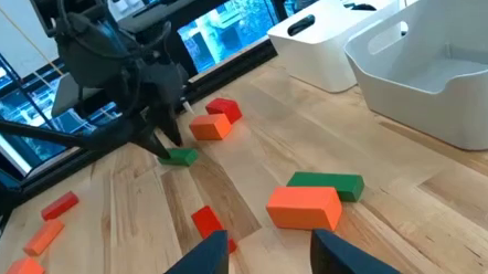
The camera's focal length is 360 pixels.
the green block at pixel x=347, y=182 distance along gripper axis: 22.3 centimetres.
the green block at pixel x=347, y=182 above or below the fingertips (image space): Above.
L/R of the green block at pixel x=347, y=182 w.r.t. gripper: Right.
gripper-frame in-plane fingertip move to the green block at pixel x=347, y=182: Right: 9.3 centimetres; down: 6.4 centimetres.
